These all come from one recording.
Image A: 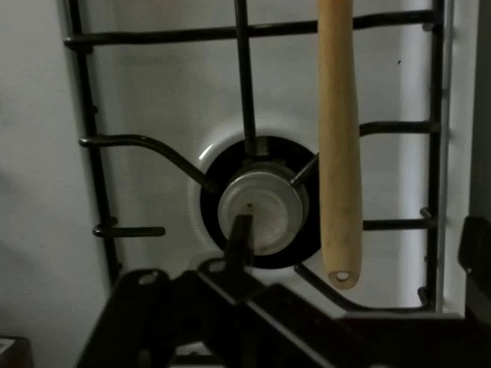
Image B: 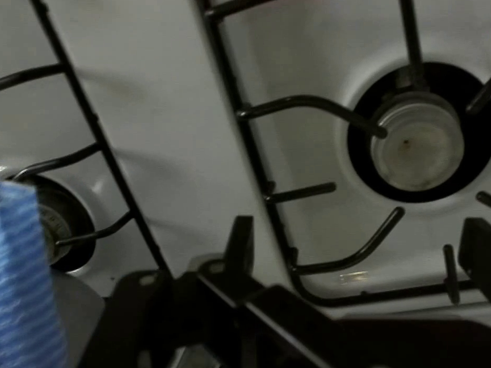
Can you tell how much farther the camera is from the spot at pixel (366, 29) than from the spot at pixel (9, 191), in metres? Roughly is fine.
0.03 m.
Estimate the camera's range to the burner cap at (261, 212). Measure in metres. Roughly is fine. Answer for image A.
0.27 m.
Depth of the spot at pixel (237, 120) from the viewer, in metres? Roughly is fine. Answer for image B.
0.27 m.
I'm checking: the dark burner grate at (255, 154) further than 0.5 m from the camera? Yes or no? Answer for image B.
No.
